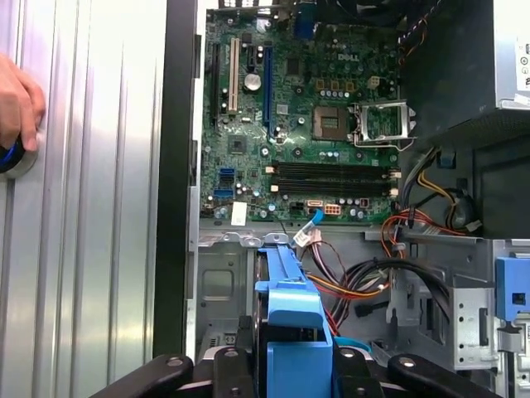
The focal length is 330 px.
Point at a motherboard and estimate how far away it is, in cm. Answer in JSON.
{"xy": [282, 93], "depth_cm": 38.8}
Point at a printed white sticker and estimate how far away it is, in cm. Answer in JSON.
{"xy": [240, 206], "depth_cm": 32.1}
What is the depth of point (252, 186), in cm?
37.7
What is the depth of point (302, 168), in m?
0.381
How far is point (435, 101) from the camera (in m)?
0.340
